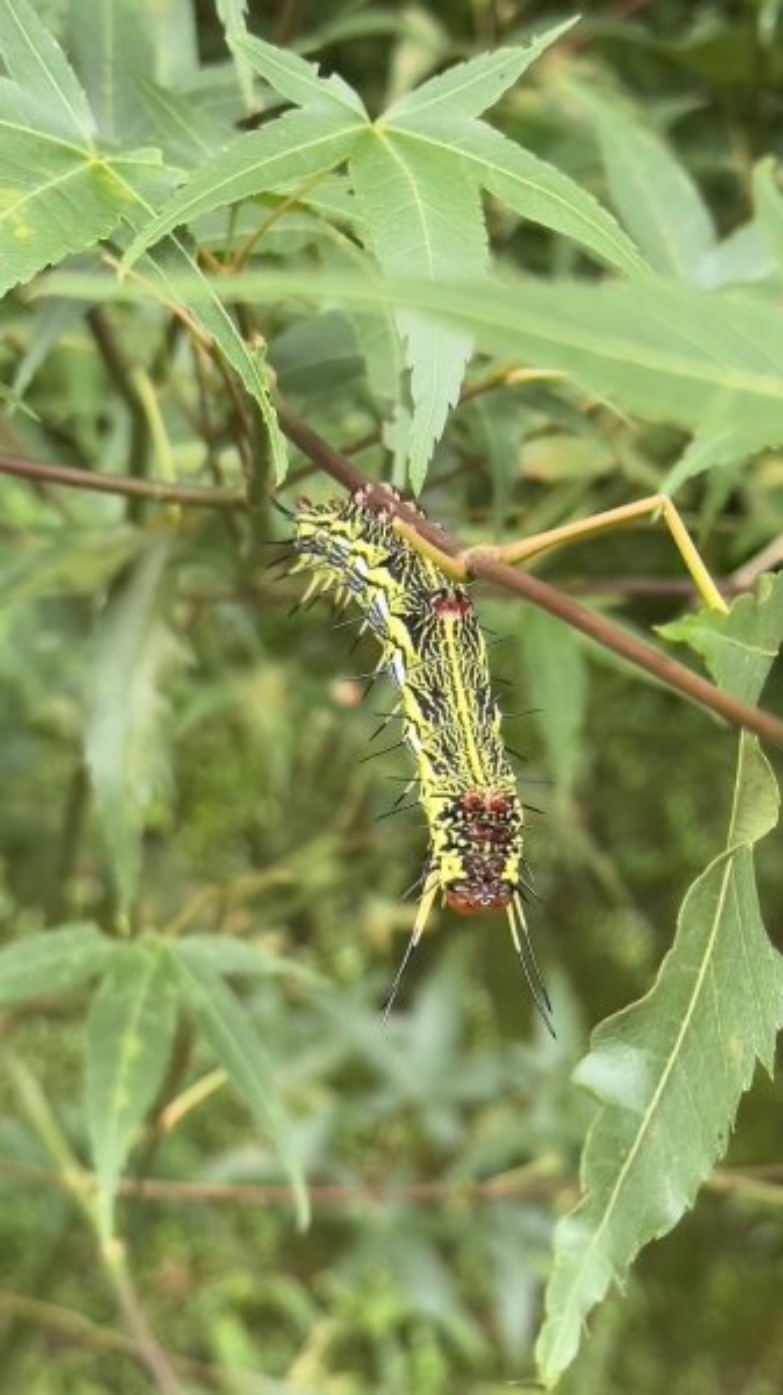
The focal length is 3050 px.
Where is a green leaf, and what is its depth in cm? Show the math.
Location: (131, 717)
Edges: (121, 907), (159, 540)
Size in pixels = √((159 - 121)² + (907 - 540)²) = 369 px
Physical size ≈ 4.8 cm
Distance from the camera = focal length × physical size / size in pixels = 3050 × 4.8 / 369 = 39.7 cm
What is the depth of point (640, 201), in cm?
42.0
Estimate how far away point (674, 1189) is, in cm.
29.7
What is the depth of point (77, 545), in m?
0.405
